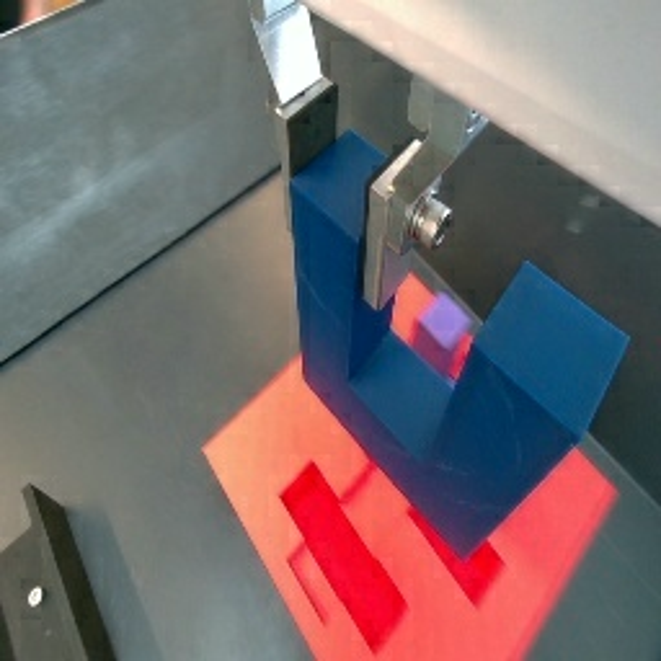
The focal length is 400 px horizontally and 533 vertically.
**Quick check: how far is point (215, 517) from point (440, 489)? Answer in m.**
0.250 m.

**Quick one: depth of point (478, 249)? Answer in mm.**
414 mm.

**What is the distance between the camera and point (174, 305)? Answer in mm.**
446 mm.

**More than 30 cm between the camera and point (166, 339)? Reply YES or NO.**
YES.

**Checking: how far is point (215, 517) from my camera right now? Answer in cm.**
35.2 cm.

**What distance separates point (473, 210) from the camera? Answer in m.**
0.406 m.

